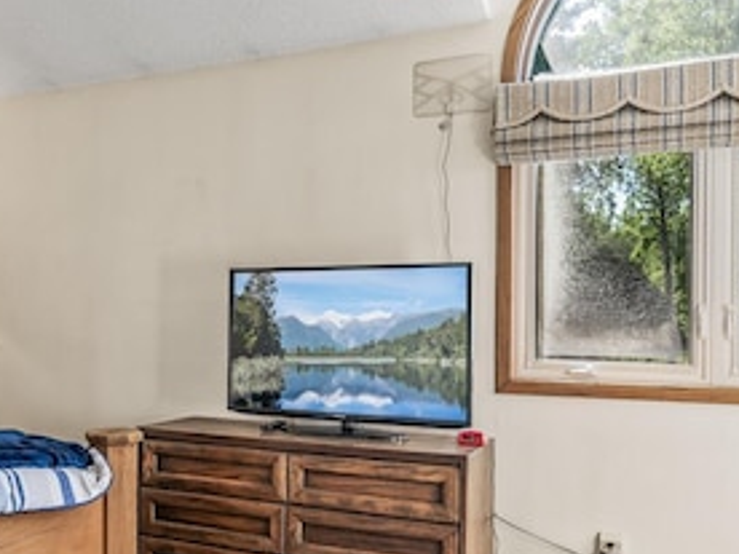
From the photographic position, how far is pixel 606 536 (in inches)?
113

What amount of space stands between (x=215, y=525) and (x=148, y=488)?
1.02ft

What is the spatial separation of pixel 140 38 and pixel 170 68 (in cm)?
22

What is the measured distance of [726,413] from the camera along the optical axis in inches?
110

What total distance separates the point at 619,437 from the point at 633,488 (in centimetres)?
18

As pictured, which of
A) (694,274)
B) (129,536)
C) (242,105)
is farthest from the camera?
(242,105)

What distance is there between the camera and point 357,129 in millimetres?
3251

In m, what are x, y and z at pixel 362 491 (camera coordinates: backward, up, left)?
(-2.65, -0.72, 0.03)

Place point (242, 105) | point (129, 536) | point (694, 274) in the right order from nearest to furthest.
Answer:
point (129, 536)
point (694, 274)
point (242, 105)

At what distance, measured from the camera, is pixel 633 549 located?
2852 mm

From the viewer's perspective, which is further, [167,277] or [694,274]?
[167,277]

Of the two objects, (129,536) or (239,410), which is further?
(239,410)

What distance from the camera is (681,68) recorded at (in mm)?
2754

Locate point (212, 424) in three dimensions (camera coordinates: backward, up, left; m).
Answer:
(-3.15, -0.60, 0.64)

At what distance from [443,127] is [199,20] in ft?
3.52

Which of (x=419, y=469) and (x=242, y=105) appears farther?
(x=242, y=105)

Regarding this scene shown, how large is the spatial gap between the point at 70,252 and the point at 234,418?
47.5 inches

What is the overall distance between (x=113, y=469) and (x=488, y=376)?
1.41m

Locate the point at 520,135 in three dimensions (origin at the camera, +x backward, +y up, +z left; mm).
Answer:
(-2924, 496, -517)

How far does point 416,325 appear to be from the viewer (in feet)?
9.38

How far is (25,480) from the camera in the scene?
204 cm

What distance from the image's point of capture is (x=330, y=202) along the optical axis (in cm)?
328

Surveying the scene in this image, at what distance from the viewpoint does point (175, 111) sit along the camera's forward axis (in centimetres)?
356
